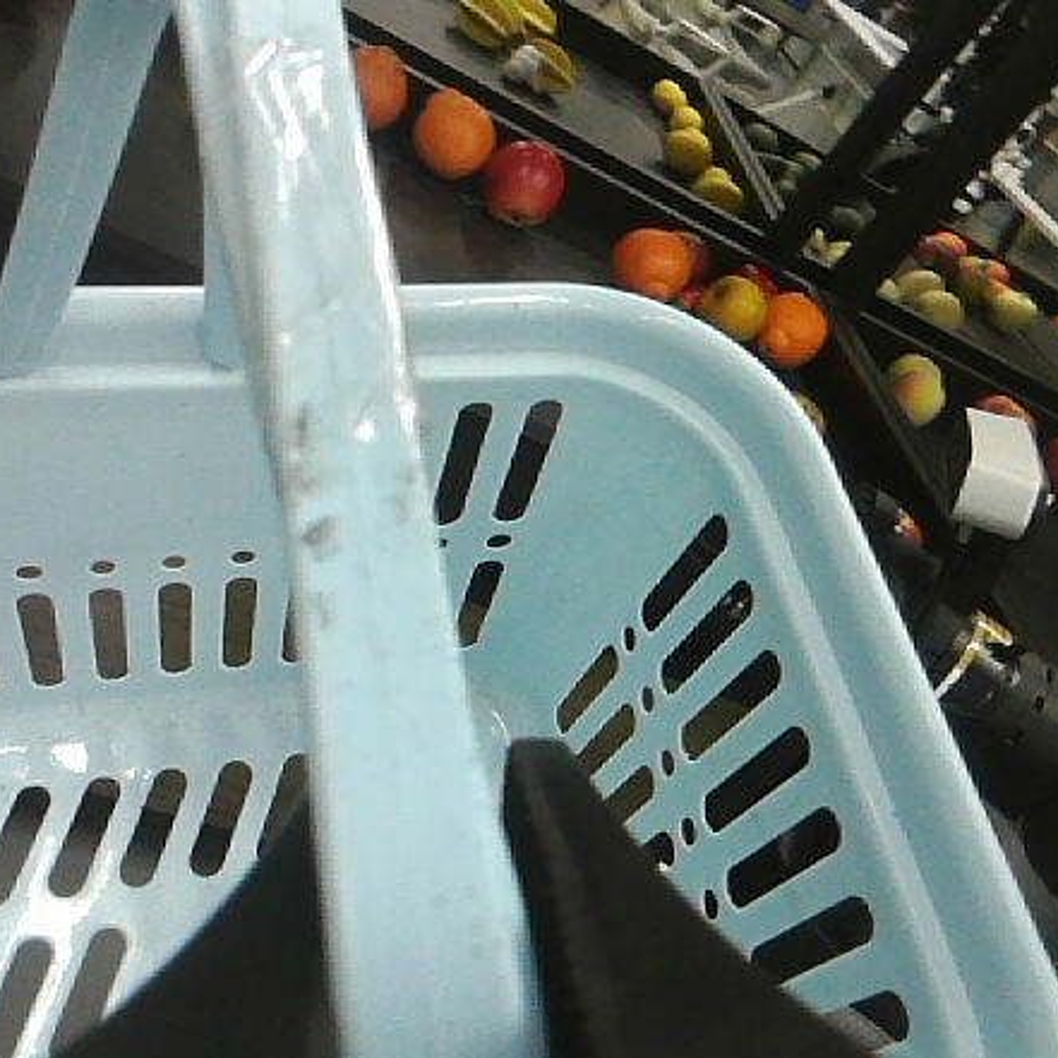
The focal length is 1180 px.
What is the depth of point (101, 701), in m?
0.328
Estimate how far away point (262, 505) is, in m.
0.278
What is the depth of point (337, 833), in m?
0.083
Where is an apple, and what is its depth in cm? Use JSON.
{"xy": [524, 173], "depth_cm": 139.8}
